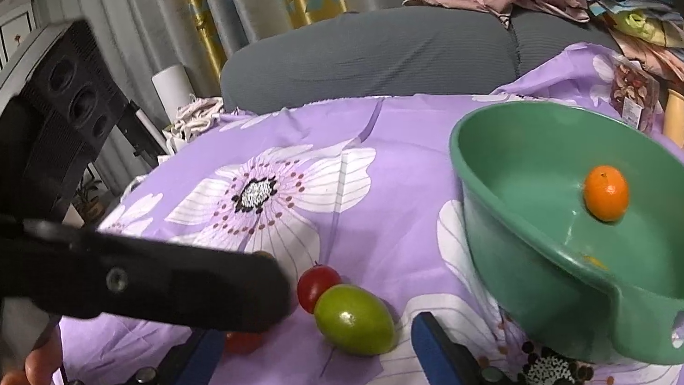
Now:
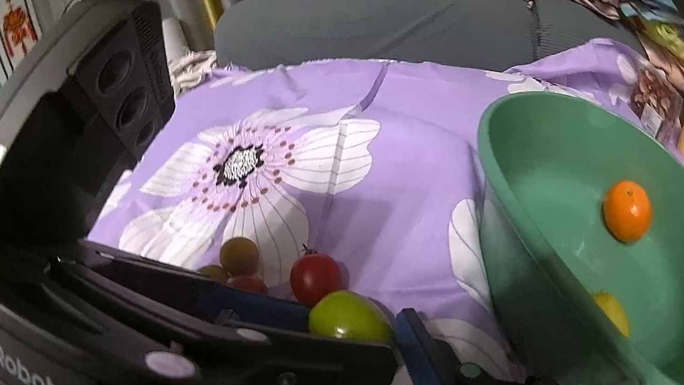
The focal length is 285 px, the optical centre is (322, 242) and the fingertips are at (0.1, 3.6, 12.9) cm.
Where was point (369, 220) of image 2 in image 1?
[371, 230]
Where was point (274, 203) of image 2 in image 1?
[288, 224]
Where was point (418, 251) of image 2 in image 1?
[413, 247]
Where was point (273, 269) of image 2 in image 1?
[290, 277]
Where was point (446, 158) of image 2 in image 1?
[435, 172]
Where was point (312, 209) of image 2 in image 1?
[322, 226]
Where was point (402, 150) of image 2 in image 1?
[396, 170]
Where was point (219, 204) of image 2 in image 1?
[239, 228]
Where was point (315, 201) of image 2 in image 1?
[323, 220]
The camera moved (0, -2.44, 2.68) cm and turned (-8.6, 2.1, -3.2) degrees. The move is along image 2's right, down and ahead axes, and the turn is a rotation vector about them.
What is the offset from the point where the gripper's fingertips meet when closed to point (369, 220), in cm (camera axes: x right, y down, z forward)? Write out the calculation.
In image 1: (371, 230)
Lens distortion: small
Without the rotation = (371, 230) rotated by (8.6, -2.1, 3.2) degrees = (363, 189)
Shift in y = 189 - 220 = -31 px
Pixels from centre = 189 - 242 = -53 px
Depth = (focal length * move down - pixels from centre * move ahead) / shift = (285 * (-2.44) - (-53) * 2.68) / (-31) = (-695.4 - (-142.04)) / (-31) = -553.36 / (-31) = 17.9 cm
Right of the camera = (x - centre x) * depth / focal length = (369 - 322) * 17.9 / 285 = 3.0 cm
Down from the camera = (y - centre y) * depth / focal length = (220 - 242) * 17.9 / 285 = -1.4 cm
From the fingertips = (right, down, depth) - fingertips = (3.0, -1.4, 17.9) - (0.1, 3.6, 12.9) = (2.9, -5.0, 5.0) cm
Between the fingers? no
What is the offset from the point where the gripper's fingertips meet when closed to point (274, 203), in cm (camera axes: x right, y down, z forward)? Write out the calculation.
In image 1: (288, 224)
Lens distortion: small
Without the rotation = (288, 224) rotated by (8.6, -2.1, 3.2) degrees = (279, 178)
Shift in y = 178 - 203 = -25 px
Pixels from centre = 178 - 242 = -64 px
Depth = (focal length * move down - pixels from centre * move ahead) / shift = (285 * (-2.44) - (-64) * 2.68) / (-25) = (-695.4 - (-171.52)) / (-25) = -523.88 / (-25) = 21.0 cm
Right of the camera = (x - centre x) * depth / focal length = (274 - 322) * 21.0 / 285 = -3.5 cm
Down from the camera = (y - centre y) * depth / focal length = (203 - 242) * 21.0 / 285 = -2.9 cm
From the fingertips = (right, down, depth) - fingertips = (-3.5, -2.9, 21.0) - (0.1, 3.6, 12.9) = (-3.6, -6.5, 8.1) cm
Between the fingers? no
